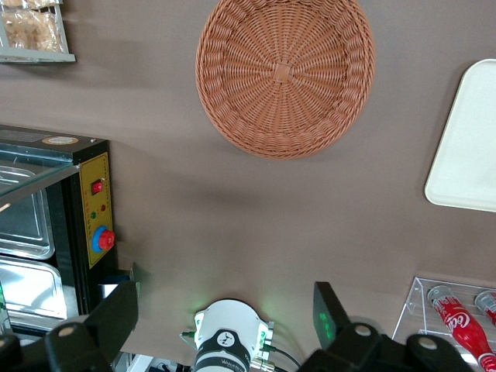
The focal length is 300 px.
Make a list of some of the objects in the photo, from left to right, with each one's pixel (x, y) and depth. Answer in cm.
packaged bread: [19, 27]; 52.8 cm
silver metal tray: [25, 231]; 61.6 cm
silver metal tray: [31, 288]; 67.1 cm
packaged bread: [47, 37]; 53.4 cm
black oven: [57, 236]; 58.0 cm
round wicker tray: [278, 79]; 54.1 cm
clear plastic bin: [418, 315]; 69.8 cm
red soda bottle: [461, 325]; 57.0 cm
white rectangular tray: [463, 173]; 56.8 cm

